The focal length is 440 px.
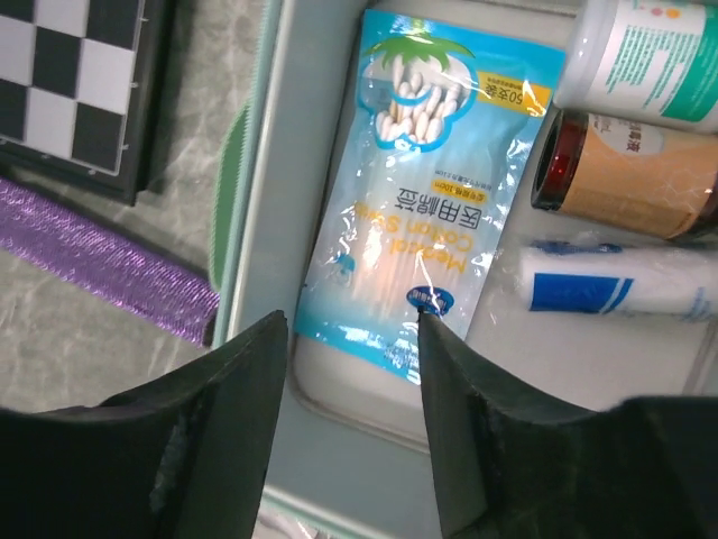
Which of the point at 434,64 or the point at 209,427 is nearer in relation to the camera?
the point at 209,427

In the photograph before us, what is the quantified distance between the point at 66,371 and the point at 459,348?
335 mm

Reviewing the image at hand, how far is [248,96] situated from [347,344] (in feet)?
0.51

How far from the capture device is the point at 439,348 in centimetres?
10.8

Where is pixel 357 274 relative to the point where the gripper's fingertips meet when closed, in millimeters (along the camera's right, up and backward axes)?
(0, 14, -88)

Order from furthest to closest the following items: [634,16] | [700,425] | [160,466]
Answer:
1. [634,16]
2. [160,466]
3. [700,425]

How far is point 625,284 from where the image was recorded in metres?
0.19

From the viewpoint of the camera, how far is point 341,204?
23.0 centimetres

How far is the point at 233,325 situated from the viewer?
0.621 ft

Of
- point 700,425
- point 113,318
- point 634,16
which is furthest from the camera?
point 113,318

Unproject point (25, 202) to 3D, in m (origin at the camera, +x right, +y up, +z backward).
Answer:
(-0.212, 0.040, -0.270)

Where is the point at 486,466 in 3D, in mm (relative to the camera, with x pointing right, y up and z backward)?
(16, -28, -61)

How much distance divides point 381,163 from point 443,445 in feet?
0.51

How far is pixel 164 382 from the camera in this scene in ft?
0.28

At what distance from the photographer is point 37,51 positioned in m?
0.26

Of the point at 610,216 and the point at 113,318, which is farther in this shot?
the point at 113,318

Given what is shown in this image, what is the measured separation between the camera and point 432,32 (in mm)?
207

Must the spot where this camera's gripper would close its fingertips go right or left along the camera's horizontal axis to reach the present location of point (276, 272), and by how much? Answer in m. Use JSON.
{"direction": "left", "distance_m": 0.038}

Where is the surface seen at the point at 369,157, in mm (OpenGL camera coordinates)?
(1, 54, -220)

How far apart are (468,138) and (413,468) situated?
0.17m

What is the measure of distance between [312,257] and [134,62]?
15.2 centimetres

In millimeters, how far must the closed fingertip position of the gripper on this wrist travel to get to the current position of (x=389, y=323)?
95

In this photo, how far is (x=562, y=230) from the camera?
20.9 cm

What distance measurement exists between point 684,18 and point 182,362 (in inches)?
12.56

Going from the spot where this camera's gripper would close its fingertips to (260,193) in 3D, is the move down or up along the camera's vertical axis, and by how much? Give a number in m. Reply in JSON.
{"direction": "up", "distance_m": 0.048}

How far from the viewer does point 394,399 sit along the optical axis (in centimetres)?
25.4

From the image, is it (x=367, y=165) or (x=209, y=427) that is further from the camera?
(x=367, y=165)
